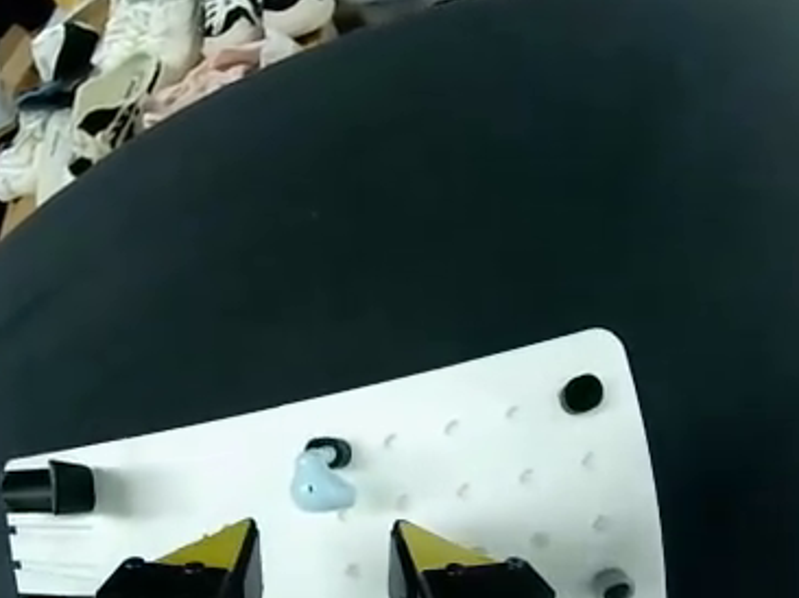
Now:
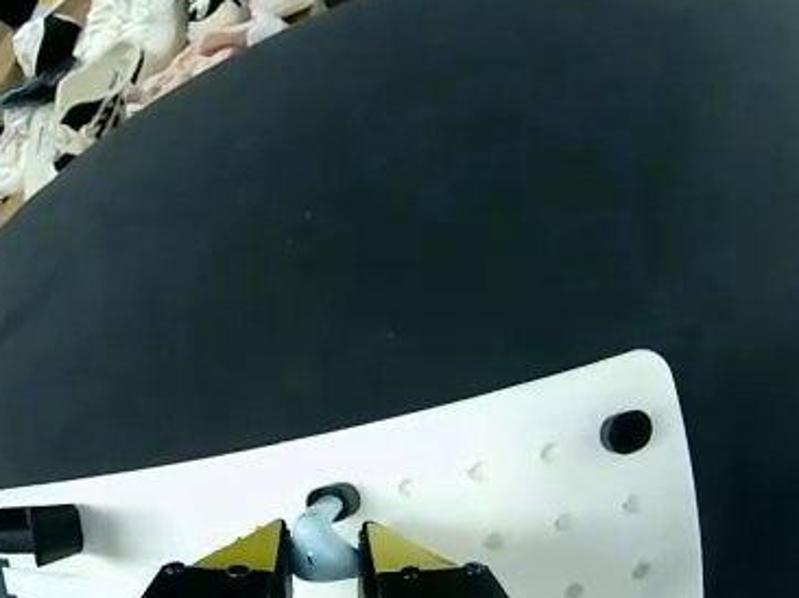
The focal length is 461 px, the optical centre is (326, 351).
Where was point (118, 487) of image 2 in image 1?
[131, 450]
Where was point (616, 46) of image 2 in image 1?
[590, 71]
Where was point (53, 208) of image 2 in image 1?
[76, 201]
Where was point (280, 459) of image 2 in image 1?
[279, 420]
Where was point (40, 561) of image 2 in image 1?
[58, 517]
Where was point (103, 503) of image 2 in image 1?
[116, 465]
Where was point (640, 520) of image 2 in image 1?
[598, 476]
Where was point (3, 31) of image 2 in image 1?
[19, 35]
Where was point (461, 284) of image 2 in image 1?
[441, 273]
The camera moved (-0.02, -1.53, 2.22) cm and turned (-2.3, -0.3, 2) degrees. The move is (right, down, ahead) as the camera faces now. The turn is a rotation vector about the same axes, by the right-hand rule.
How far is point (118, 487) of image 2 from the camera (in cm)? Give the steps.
In image 1: (131, 450)
Lens distortion: too large to triangulate
Depth by eye ≈ 15.8 cm
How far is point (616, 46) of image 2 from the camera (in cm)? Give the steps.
In image 1: (590, 71)
Lens distortion: too large to triangulate
Depth by eye ≈ 12.3 cm
